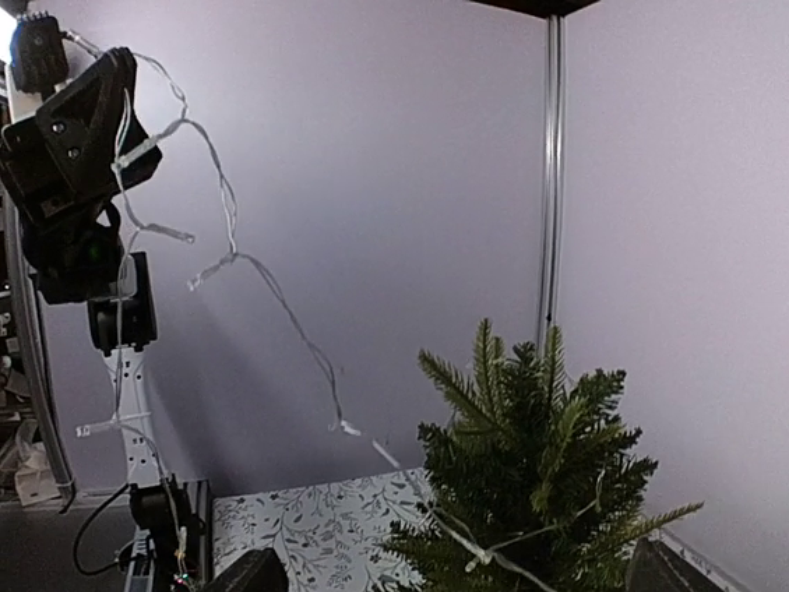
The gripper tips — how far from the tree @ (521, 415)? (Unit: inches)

That's about 10.9 in.

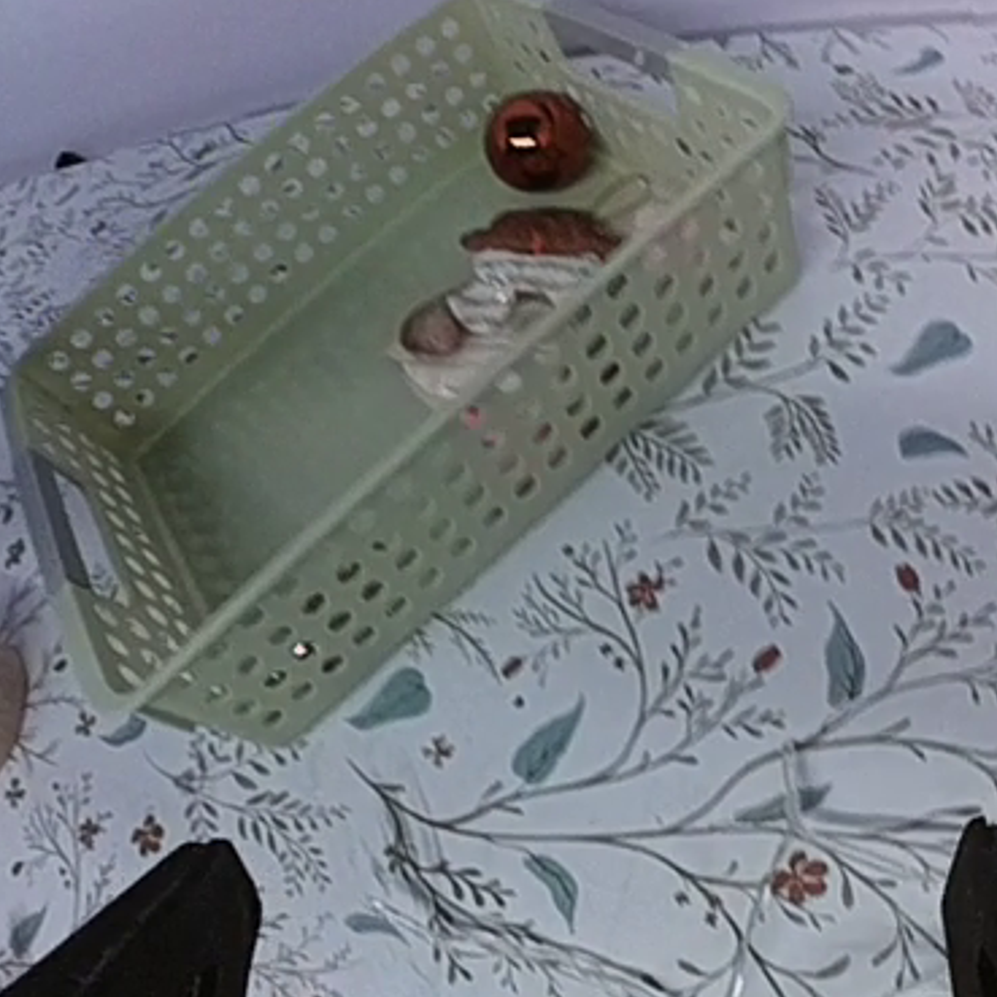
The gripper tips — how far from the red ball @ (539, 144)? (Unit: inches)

That's about 13.6 in.

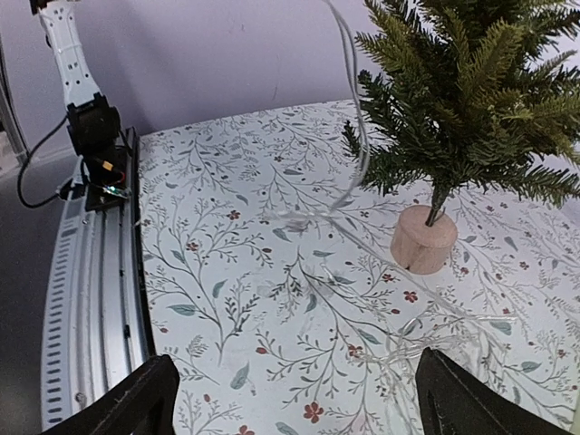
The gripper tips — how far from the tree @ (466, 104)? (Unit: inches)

That's about 8.2 in.

